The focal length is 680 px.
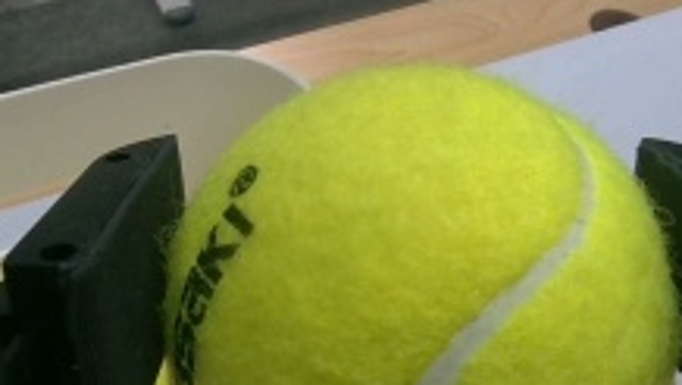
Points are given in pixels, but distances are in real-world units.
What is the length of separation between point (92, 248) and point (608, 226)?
5.9 cm

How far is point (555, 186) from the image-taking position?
75 mm

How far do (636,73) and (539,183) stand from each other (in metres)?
0.434

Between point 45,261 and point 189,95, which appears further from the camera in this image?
point 189,95

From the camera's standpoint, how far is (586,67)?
1.515ft

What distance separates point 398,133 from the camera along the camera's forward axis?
0.078 metres

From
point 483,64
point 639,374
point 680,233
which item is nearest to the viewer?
point 639,374

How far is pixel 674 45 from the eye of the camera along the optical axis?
0.485 meters

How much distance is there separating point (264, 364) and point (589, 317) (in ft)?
0.116

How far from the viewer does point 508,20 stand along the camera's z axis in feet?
1.743

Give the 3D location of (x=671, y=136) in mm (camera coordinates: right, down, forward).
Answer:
(206, -35, 420)

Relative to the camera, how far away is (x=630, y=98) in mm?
443

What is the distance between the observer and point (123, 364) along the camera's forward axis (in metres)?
0.085

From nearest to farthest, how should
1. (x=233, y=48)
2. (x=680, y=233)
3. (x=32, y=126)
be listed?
(x=680, y=233), (x=32, y=126), (x=233, y=48)

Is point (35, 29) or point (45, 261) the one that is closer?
point (45, 261)

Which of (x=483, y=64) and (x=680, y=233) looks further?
(x=483, y=64)

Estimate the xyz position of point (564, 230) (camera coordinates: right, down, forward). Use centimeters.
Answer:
(2.4, 0.4, 7.2)

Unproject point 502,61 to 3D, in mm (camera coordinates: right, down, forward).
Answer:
(109, -88, 463)

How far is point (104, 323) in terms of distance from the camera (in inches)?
3.15

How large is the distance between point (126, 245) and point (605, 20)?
52.9 centimetres

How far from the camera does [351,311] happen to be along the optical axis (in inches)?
2.74

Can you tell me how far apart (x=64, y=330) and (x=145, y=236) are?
0.065 ft
